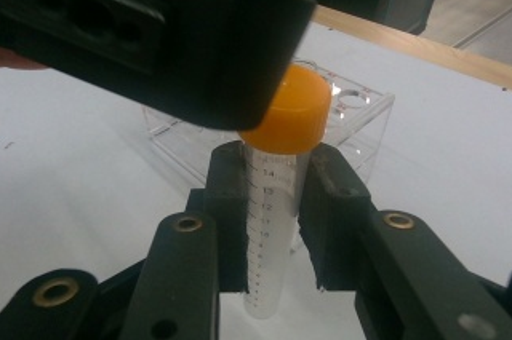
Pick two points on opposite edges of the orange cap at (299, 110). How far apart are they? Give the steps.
Real size: about 1.8 cm
Opposite edges: (269, 153), (322, 79)
Size in the image = sqrt((322 - 269)^2 + (153 - 79)^2) = 91 px
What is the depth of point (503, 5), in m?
2.335
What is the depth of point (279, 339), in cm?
17.1
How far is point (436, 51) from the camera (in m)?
0.429
